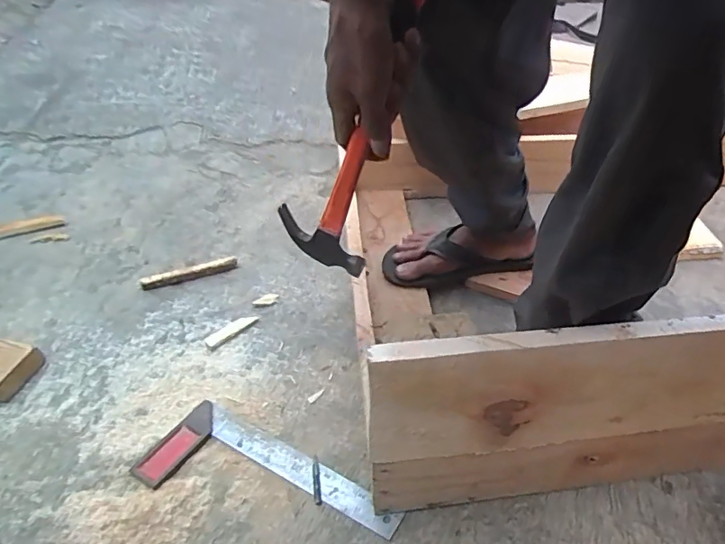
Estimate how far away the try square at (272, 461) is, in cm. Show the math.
Endpoints: (138, 460), (402, 517)
Physical span: about 31.4 cm
Apparent span = sqrt((402 - 138)^2 + (517 - 460)^2) = 270 px
Focal length: about 500 px
Distance = focal length * physical span / apparent span = 500 * 31.4 / 270 = 58.1 cm
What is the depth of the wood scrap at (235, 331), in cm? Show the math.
Endpoints: (206, 347), (254, 316)
Physical span: about 8.5 cm
Apparent span = sqrt((254 - 206)^2 + (347 - 316)^2) = 57 px
Distance = focal length * physical span / apparent span = 500 * 8.5 / 57 = 74.6 cm
